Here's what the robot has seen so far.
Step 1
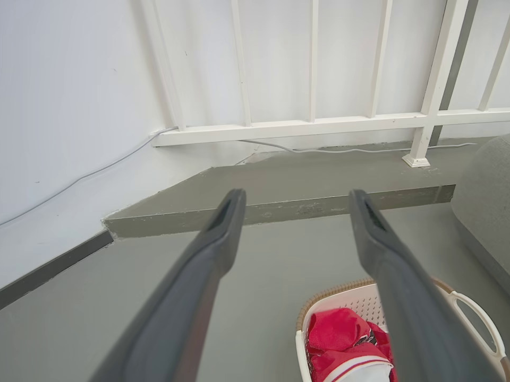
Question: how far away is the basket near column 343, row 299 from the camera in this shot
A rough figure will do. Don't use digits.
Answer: forty-six centimetres

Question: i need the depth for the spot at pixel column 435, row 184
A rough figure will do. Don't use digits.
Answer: seventy-five centimetres

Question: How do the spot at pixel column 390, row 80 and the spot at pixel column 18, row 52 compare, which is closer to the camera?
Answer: the spot at pixel column 18, row 52

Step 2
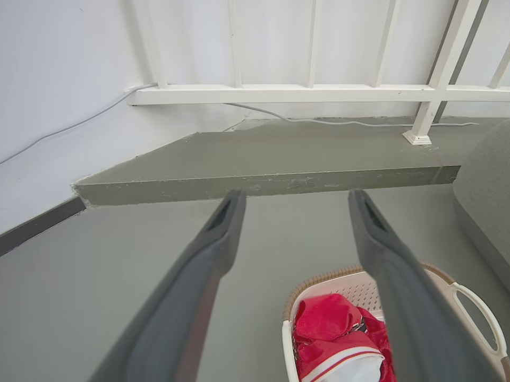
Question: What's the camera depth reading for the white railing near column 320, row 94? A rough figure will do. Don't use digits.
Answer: sixty-eight centimetres

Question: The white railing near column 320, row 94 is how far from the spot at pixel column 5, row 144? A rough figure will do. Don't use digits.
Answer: seventy-one centimetres

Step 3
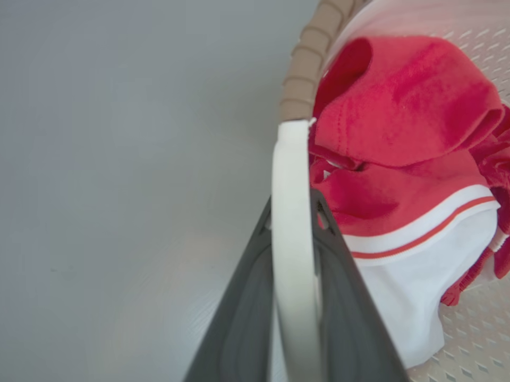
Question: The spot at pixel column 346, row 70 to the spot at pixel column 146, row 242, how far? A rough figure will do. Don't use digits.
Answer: twenty centimetres

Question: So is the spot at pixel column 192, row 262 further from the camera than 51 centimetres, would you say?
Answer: no

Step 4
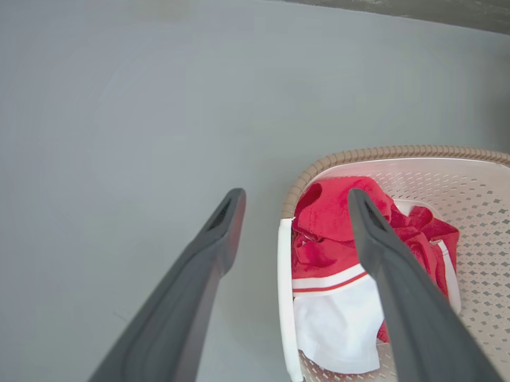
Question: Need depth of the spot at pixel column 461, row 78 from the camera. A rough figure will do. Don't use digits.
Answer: forty-one centimetres

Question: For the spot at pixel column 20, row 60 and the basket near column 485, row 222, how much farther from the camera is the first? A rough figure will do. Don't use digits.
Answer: ten centimetres

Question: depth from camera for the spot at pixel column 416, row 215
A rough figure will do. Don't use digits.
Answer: thirty-three centimetres

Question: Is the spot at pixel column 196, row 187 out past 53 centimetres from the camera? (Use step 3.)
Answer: no

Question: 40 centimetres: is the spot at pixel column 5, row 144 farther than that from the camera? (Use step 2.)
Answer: yes

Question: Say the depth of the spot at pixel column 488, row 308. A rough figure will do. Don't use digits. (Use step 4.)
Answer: twenty-seven centimetres

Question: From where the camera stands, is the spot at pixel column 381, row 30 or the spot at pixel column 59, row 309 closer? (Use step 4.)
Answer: the spot at pixel column 59, row 309

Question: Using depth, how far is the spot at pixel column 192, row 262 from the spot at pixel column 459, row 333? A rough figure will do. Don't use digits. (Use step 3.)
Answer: twenty-two centimetres

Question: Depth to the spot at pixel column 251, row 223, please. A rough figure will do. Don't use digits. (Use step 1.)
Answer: eighty centimetres

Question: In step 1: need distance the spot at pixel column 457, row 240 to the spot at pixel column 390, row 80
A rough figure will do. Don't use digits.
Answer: sixty-three centimetres

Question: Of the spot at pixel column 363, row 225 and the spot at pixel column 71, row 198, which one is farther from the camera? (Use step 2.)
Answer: the spot at pixel column 71, row 198

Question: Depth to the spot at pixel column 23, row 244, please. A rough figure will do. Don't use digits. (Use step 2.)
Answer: sixty-six centimetres

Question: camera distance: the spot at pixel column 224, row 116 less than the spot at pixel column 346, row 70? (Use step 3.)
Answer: no

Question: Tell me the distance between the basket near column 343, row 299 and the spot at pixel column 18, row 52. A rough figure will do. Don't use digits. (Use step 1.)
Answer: seventy-seven centimetres

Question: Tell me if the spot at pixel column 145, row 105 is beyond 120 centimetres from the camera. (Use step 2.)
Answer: no

